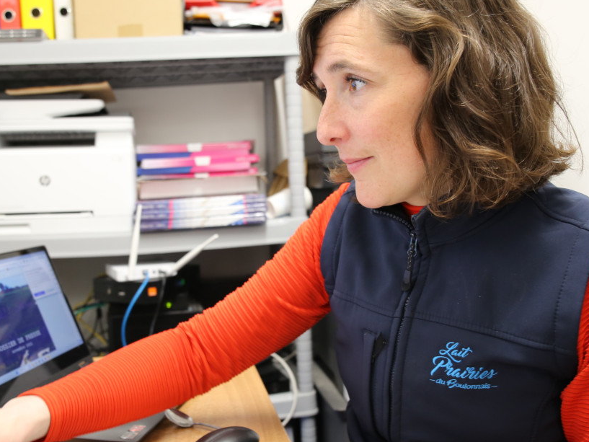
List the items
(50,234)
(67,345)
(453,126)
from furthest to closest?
1. (50,234)
2. (67,345)
3. (453,126)

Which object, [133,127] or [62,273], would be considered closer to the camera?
[133,127]

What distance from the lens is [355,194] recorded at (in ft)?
2.68

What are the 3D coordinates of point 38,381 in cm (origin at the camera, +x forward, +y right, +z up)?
(85, -41, -26)

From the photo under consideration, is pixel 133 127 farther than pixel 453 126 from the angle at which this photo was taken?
Yes

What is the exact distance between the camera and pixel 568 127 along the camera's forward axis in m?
0.80

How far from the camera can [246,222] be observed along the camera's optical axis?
4.42 feet

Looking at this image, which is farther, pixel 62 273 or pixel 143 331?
pixel 62 273

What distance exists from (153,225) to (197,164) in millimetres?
202

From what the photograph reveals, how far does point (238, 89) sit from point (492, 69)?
1261 millimetres

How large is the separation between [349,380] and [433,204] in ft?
0.93

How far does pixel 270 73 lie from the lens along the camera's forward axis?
174 centimetres

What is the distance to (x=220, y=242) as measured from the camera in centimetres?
136

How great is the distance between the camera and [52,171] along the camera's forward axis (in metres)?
1.27

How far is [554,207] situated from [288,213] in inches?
32.1

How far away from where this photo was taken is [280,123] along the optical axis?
6.08 ft

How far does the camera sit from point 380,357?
0.72 meters

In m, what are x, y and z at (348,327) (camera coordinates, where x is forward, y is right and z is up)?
(0.77, 0.08, -0.15)

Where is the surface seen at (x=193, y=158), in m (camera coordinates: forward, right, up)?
(1.39, -0.26, 0.16)

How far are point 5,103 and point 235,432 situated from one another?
3.48 ft

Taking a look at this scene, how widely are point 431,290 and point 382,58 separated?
0.29m

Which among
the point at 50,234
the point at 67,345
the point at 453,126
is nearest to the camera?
the point at 453,126

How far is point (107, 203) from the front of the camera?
130 cm
